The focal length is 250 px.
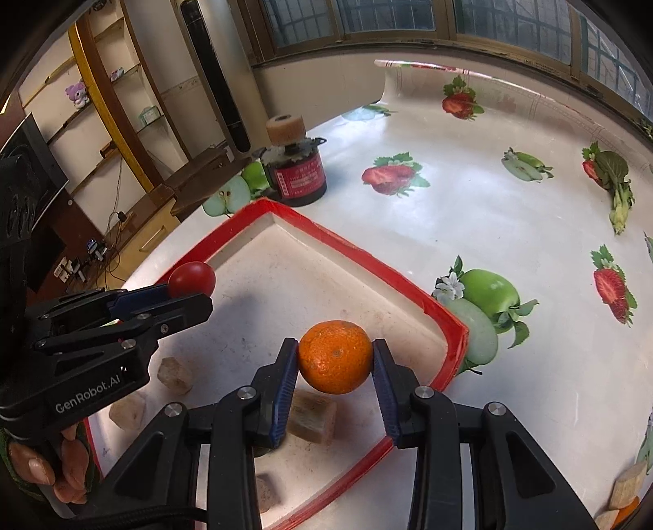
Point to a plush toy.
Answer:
[77,93]

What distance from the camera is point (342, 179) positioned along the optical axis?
0.261 meters

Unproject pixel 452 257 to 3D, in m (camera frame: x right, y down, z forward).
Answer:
(0.092, -0.018, 0.177)

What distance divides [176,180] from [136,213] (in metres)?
0.558

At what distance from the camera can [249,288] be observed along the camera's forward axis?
0.632ft

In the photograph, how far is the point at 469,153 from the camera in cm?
25.8

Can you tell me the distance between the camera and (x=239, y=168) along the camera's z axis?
0.945 metres

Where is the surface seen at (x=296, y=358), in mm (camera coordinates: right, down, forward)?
(-16, 35, 109)

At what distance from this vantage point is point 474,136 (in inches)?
11.16

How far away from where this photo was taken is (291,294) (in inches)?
7.15

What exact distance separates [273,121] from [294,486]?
0.271m

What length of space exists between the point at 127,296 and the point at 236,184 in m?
0.184

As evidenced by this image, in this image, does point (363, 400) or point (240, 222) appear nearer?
point (363, 400)

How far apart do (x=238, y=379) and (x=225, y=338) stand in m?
0.034

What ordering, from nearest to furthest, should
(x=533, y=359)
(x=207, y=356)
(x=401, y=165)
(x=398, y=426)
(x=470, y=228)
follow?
(x=398, y=426), (x=533, y=359), (x=207, y=356), (x=470, y=228), (x=401, y=165)

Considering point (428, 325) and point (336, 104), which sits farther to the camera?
point (336, 104)

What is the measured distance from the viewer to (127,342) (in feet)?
0.247

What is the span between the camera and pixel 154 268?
0.710 ft
